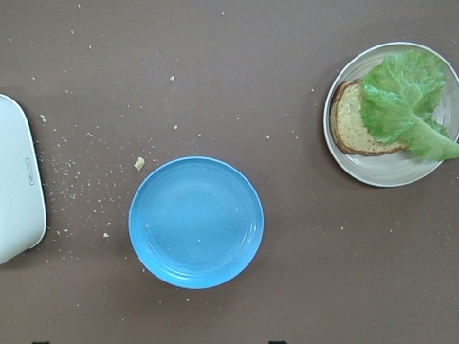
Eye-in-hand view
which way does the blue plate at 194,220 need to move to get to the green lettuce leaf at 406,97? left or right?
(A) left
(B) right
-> (B)
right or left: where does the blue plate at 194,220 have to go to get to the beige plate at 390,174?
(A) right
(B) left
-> (A)
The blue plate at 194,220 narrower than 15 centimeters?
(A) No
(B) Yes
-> (A)
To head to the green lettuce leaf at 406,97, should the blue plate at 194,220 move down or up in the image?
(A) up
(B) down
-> (A)
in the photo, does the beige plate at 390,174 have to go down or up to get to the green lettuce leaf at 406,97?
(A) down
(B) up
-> (B)
